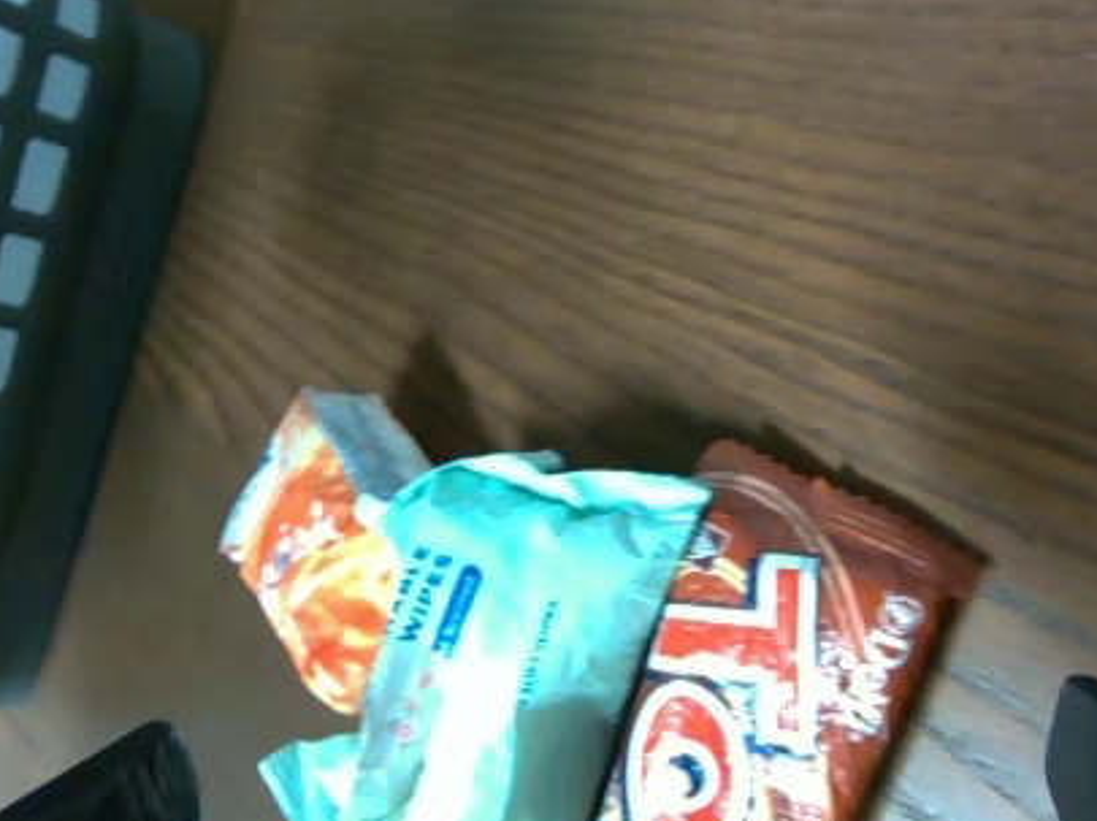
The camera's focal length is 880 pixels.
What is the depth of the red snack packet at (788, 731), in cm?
14.8
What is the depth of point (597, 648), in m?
0.161
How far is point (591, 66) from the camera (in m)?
0.219
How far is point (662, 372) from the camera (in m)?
0.193
